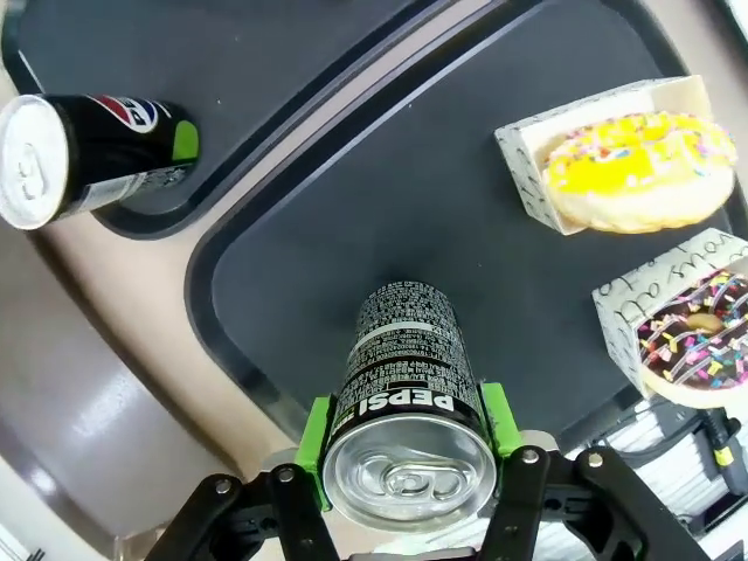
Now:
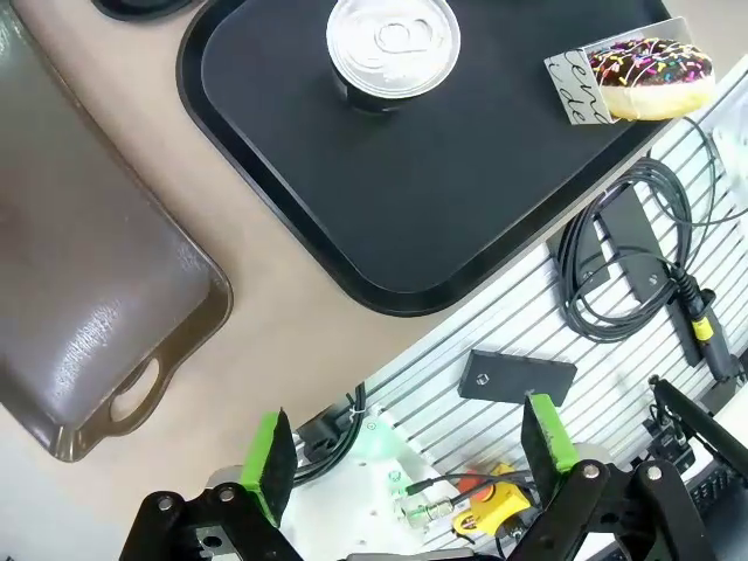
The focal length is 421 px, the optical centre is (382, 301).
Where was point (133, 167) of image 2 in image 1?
[159, 377]
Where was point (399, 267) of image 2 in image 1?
hidden
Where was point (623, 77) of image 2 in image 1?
[668, 370]
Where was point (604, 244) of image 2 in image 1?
hidden
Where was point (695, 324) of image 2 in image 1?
[717, 452]
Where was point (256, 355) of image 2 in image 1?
hidden
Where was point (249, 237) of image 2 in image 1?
[275, 449]
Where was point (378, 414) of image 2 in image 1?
hidden
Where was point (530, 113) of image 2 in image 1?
[565, 350]
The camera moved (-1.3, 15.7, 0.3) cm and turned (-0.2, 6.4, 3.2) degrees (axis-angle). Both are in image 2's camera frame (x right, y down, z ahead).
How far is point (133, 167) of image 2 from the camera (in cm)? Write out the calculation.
Match in image 1: (159, 377)
Lens distortion: too large to triangulate
Depth ≈ 25.0 cm
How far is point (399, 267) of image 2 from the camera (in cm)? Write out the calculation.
Match in image 1: hidden, so can't triangulate
Depth ≈ 29.6 cm
